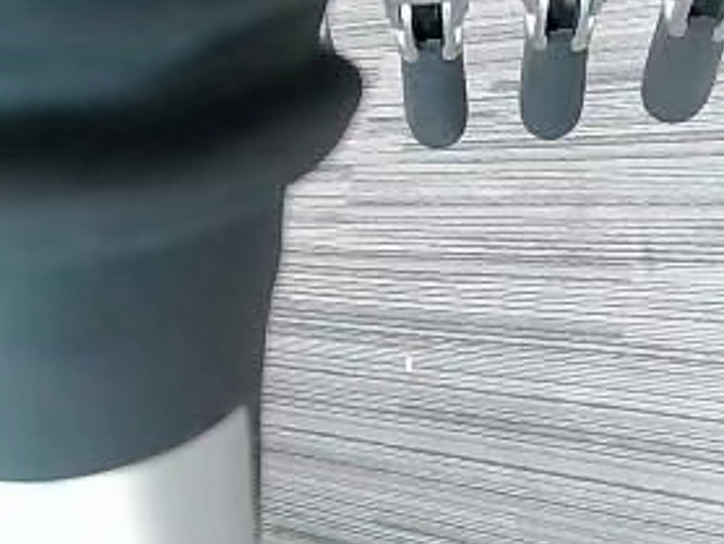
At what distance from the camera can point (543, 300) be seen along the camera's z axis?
696 millimetres

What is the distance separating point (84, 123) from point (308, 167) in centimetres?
1.8

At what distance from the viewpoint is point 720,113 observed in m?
0.687

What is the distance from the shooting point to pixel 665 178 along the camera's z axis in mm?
687

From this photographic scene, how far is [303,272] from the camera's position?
84.0cm

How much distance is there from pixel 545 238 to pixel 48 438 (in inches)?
26.89

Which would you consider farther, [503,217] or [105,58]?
[503,217]

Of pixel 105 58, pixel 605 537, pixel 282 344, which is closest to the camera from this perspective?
pixel 105 58

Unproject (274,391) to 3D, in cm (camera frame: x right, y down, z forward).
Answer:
(-8.5, 11.7, 79.4)

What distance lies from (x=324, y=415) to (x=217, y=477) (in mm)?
693

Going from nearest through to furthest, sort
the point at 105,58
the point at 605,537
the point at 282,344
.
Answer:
the point at 105,58
the point at 605,537
the point at 282,344

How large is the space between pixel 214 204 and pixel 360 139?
0.831 m

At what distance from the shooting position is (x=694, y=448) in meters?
0.590

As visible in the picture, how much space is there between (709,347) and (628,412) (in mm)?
77

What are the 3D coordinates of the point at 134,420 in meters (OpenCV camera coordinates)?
(-0.018, 0.012, 0.065)

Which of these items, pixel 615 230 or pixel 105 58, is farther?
pixel 615 230

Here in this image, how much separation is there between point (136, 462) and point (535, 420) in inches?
24.37

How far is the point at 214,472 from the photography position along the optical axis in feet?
0.236

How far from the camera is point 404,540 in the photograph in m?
0.667

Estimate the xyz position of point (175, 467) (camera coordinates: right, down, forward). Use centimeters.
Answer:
(-1.6, 1.7, 6.9)

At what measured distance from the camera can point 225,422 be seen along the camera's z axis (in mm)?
71

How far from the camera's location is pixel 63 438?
64 millimetres
